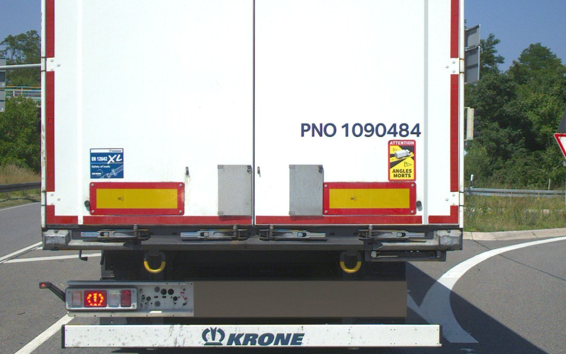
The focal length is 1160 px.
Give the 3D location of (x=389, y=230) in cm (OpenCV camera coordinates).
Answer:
(64, 32, 699)

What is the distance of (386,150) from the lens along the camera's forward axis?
7414 mm

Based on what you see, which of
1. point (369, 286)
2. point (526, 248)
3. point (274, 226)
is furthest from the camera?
point (526, 248)

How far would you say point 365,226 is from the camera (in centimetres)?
700

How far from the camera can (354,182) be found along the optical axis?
730 cm

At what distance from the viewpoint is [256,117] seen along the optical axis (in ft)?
24.0

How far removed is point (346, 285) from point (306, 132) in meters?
2.20

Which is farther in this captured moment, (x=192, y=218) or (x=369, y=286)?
(x=369, y=286)

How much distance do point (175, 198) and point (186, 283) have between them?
2.66m

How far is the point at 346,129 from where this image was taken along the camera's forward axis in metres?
7.35

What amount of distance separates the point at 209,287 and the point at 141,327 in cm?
85

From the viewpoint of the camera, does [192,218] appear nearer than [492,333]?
Yes

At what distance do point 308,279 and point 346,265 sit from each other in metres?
2.21

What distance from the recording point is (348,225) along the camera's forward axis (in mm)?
6991

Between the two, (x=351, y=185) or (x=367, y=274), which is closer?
(x=351, y=185)

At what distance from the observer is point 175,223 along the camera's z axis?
697cm

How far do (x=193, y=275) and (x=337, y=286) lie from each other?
3.88ft

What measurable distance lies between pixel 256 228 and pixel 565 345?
170 inches

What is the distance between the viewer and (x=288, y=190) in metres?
7.39

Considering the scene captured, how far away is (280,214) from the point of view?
7331 mm

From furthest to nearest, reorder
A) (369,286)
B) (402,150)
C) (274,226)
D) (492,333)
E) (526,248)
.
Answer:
(526,248) > (492,333) > (369,286) > (402,150) > (274,226)

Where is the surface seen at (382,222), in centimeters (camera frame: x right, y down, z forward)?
(60, 27, 705)

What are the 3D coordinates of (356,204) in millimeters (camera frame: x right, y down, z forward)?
(442, 167, 6960)
